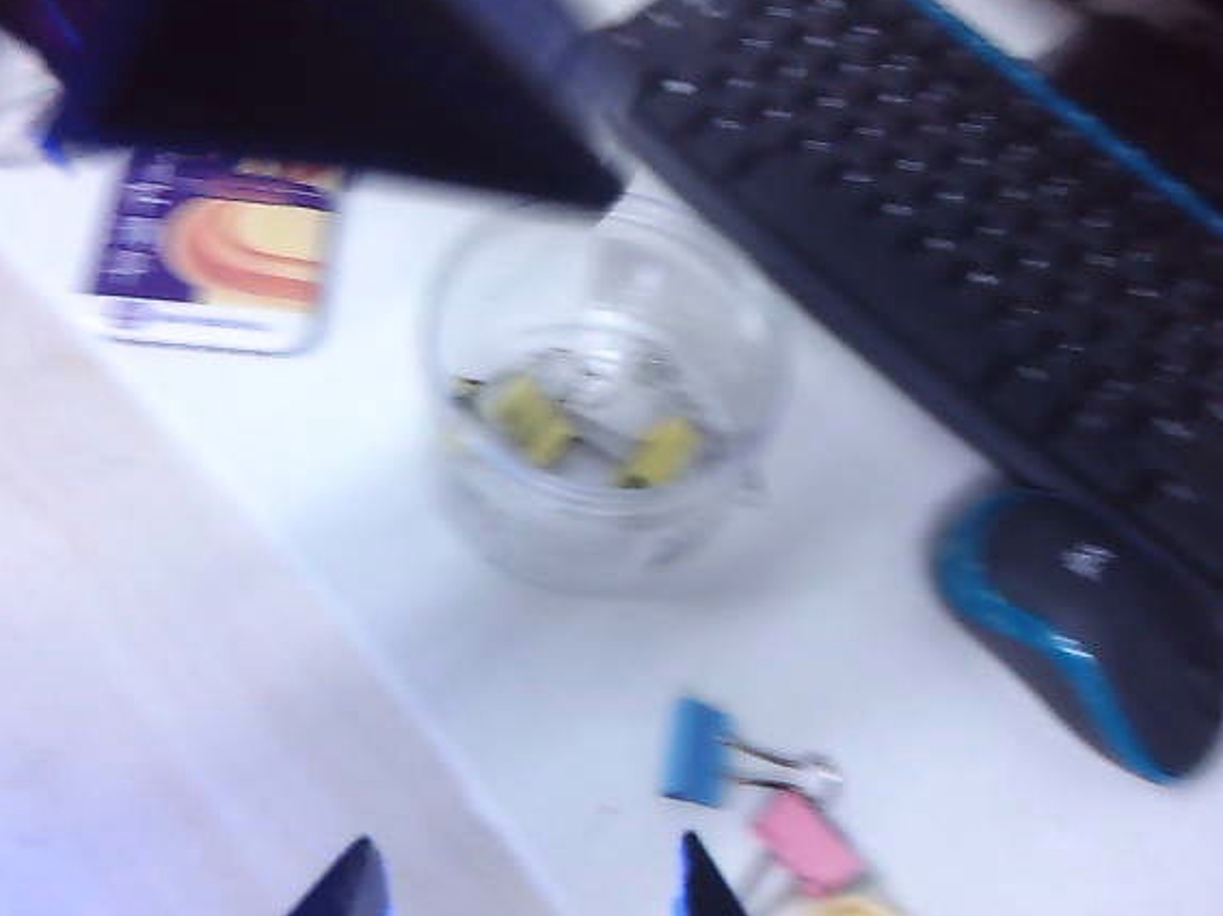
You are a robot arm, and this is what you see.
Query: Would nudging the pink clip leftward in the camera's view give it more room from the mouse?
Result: yes
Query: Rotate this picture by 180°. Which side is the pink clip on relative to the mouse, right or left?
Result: right
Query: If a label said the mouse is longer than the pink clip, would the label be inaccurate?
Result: no
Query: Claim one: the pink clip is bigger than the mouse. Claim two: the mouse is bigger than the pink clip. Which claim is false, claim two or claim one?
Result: claim one
